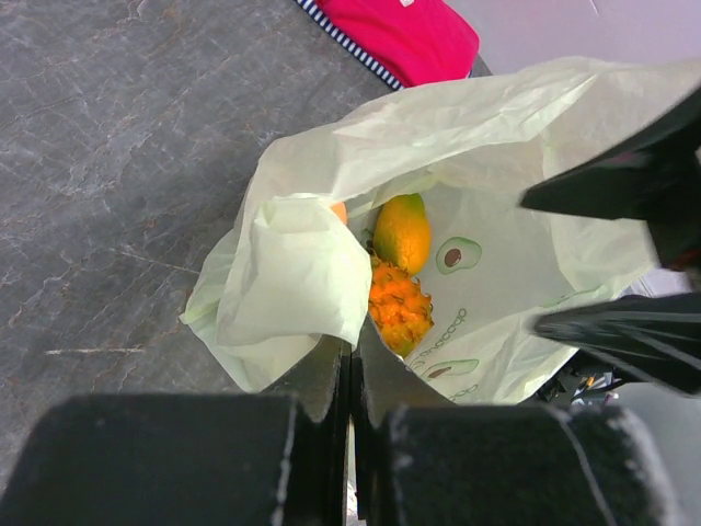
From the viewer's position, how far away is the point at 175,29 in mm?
453

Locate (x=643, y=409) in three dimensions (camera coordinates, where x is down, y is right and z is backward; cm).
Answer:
(23.4, 46.4, -68.8)

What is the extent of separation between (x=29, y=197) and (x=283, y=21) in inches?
14.12

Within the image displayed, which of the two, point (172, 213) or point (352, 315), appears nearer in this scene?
point (352, 315)

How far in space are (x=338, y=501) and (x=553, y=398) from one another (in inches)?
24.25

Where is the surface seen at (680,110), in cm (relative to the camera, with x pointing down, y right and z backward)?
(-7.9, 16.6, -21.7)

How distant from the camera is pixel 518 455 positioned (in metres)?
0.031

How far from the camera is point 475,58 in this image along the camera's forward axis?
740 millimetres

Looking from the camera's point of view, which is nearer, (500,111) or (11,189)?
(500,111)

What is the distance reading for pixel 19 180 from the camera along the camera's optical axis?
34.3 cm

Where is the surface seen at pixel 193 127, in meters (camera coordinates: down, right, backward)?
(-0.139, -0.166, -0.433)

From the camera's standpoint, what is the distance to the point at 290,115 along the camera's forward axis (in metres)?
0.500

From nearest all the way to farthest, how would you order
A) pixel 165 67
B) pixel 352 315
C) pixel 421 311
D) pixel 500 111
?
1. pixel 352 315
2. pixel 500 111
3. pixel 421 311
4. pixel 165 67

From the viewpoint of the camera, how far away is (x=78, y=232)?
0.355 m

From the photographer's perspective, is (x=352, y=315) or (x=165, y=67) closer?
(x=352, y=315)

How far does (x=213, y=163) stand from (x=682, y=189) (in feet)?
1.270

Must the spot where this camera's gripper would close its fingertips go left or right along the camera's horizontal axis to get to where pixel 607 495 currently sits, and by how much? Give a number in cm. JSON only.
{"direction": "right", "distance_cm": 1.9}

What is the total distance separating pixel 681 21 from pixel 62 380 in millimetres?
843

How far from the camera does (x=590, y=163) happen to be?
0.237m

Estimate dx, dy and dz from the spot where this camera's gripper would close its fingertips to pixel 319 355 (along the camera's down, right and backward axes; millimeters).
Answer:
(3, -7, 47)

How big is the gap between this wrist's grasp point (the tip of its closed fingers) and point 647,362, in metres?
0.153

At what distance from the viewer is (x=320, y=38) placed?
1.831 ft

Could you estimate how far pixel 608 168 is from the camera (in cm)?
23.5

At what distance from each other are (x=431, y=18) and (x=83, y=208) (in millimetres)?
528

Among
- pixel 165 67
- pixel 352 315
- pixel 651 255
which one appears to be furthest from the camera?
pixel 165 67

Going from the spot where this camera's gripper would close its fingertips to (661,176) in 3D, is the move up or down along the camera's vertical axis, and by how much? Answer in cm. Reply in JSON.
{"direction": "up", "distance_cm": 6.7}

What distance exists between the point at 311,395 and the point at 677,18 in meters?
0.780
